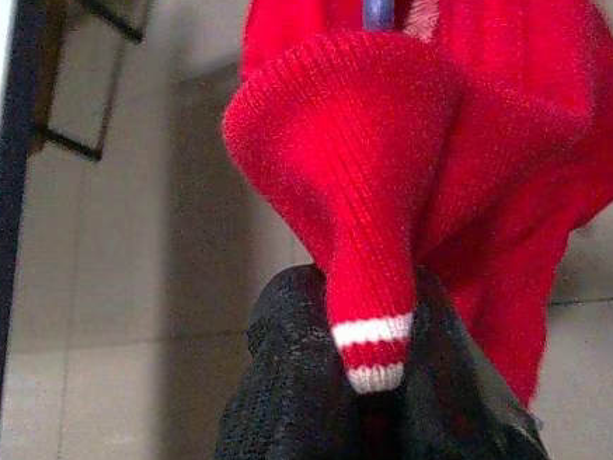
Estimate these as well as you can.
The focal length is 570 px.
<question>Depth reading at pixel (407, 361)? Report lengths in cm. No need to be exact.</question>
<answer>6 centimetres</answer>
<question>Depth reading at pixel (306, 131)? Report lengths in cm. No need to be exact.</question>
<answer>7 centimetres</answer>
<question>Depth reading at pixel (344, 174)? Report lengths in cm. No need to be exact.</question>
<answer>7 centimetres</answer>
<question>Depth reading at pixel (368, 347)? Report lengths in cm. No need to be exact.</question>
<answer>6 centimetres</answer>
<question>Depth reading at pixel (320, 101)? Report lengths in cm. No need to be exact.</question>
<answer>7 centimetres</answer>
<question>Depth reading at pixel (508, 13)? Report lengths in cm. No need to be exact.</question>
<answer>10 centimetres</answer>
